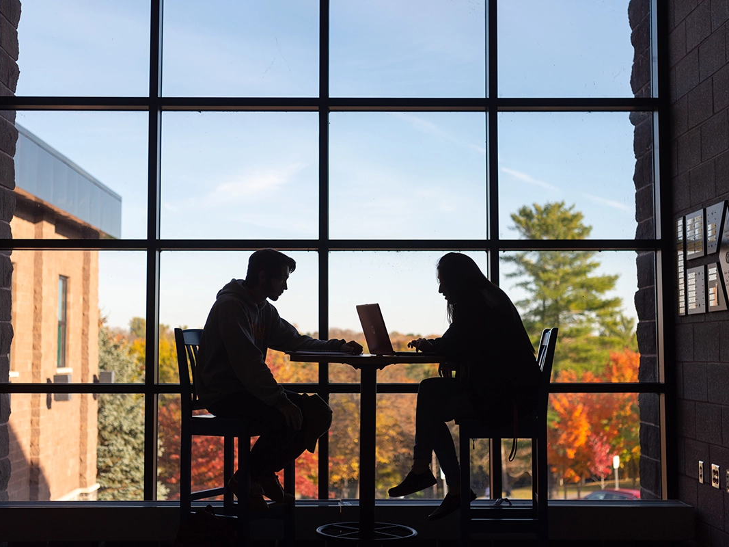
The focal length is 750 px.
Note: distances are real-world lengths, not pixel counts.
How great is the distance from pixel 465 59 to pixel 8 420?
10.6 feet

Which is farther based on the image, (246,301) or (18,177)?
(18,177)

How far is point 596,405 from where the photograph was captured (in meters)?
4.11

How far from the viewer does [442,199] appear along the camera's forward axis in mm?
4160

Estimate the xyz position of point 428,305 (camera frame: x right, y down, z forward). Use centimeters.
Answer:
(35, 18, 410)

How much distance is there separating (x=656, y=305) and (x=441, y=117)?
5.20 ft

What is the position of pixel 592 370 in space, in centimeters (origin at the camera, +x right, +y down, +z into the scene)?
(125, 53, 413)

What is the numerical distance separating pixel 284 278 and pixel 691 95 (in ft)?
7.71

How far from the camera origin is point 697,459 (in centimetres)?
382

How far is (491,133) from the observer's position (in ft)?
13.7

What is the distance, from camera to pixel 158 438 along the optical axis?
406 centimetres

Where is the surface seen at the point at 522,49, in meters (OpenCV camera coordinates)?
(0.89, -1.27, 4.25)

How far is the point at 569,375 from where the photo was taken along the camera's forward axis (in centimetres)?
412

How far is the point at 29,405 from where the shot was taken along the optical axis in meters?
4.03

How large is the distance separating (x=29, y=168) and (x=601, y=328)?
10.8 ft

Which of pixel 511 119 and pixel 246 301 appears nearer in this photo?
pixel 246 301

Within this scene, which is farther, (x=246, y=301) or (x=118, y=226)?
(x=118, y=226)

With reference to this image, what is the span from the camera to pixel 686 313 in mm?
3928

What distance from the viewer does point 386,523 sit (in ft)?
11.1

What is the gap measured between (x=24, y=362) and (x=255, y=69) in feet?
6.76

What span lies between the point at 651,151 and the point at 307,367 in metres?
2.28
